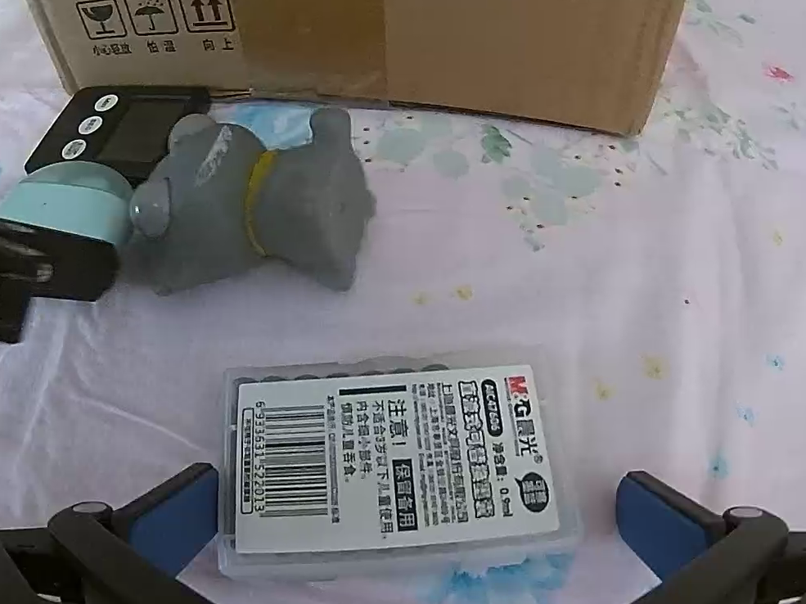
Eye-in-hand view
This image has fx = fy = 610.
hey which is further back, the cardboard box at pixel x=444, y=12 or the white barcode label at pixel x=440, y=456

the cardboard box

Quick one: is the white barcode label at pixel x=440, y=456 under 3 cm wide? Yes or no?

no

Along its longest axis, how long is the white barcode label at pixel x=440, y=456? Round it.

roughly 8 cm

